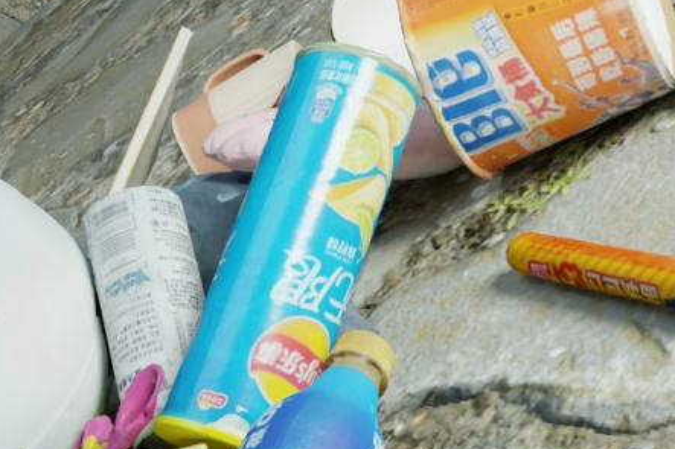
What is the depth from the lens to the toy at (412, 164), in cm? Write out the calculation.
Edges: (202, 146), (448, 142)
Real size across the line of sight ≈ 14.8 cm
Size in pixels = √((448 - 202)² + (146 - 142)²) = 246 px
Focal length ≈ 1400 px
Depth = focal length × real size / size in pixels = 1400 × 14.8 / 246 = 84.2 cm
